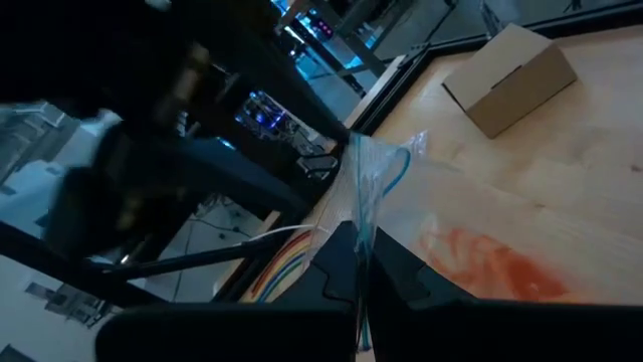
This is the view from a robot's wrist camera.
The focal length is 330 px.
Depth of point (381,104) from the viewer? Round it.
About 0.66 m.
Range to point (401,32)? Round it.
About 2.98 m.
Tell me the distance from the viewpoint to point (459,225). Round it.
About 0.34 m.
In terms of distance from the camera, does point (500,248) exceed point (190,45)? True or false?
True.
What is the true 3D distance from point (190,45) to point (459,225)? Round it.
About 0.30 m.
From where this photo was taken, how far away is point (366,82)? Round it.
About 2.59 m.
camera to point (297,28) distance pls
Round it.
About 2.52 m.
